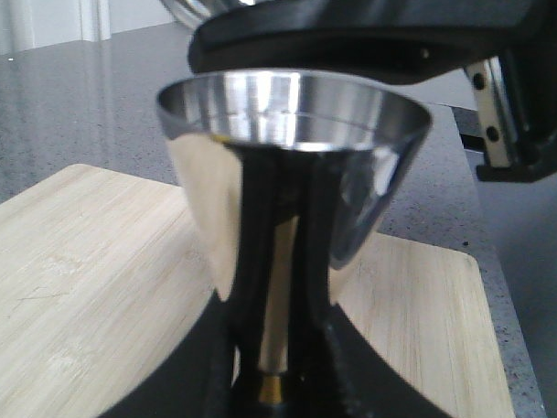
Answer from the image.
Q1. Tell me the distance from the viewpoint to the point at <542, 88>.
A1. roughly 118 mm

Q2. Which sits closer to the camera, the point at <508, 321> or the point at <365, 113>, in this frame?
A2. the point at <365, 113>

Q3. How far is the point at <314, 340> from where the picture was taken?
A3. roughly 83 mm

Q4. Tell me the distance from the viewpoint to the point at <179, 18>.
A4. roughly 113 mm

Q5. What distance is the point at <74, 389> from the camera at?
A5. roughly 169 mm

Q6. What distance is the point at <112, 217> from the camera at?
A6. roughly 269 mm

Q7. What distance is there between the point at <365, 113> and the point at <179, 18>?
A7. roughly 53 mm

